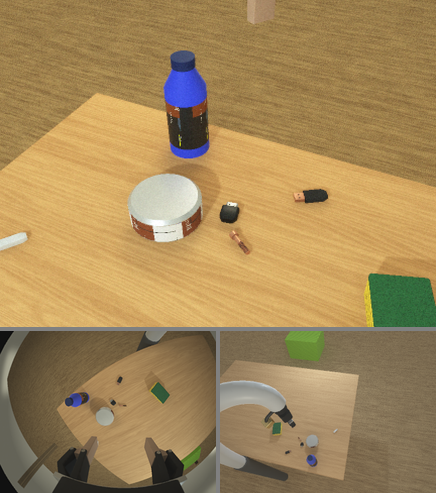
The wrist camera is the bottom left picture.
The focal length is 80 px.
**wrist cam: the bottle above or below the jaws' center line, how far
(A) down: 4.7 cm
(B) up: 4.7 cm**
B

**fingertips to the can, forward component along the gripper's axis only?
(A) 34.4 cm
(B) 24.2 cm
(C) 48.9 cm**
B

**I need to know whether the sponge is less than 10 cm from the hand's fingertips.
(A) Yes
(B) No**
B

